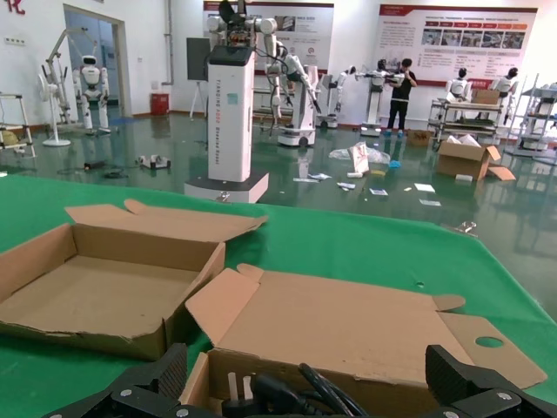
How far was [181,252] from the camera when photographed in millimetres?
500

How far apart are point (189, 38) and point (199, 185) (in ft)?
17.114

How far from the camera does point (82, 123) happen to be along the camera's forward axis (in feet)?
18.748

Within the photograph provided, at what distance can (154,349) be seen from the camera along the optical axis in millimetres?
322

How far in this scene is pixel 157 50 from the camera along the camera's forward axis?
6482 millimetres

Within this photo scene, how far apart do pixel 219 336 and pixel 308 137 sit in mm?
5577

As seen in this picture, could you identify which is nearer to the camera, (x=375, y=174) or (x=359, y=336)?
(x=359, y=336)

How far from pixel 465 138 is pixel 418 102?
7.183 feet

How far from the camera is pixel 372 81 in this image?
20.558ft

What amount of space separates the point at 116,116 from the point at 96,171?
3.638 meters

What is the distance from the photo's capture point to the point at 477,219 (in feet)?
9.792

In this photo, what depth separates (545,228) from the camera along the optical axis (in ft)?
9.382

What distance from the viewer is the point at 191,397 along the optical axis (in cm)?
24.6

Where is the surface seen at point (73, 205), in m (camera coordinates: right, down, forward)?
(-0.443, -0.011, 0.724)

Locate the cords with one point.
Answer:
(306, 370)

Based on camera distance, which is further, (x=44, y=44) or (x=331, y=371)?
(x=44, y=44)

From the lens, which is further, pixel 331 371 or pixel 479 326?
pixel 479 326

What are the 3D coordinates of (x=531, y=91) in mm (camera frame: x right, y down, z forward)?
(3964, -1896, 5323)
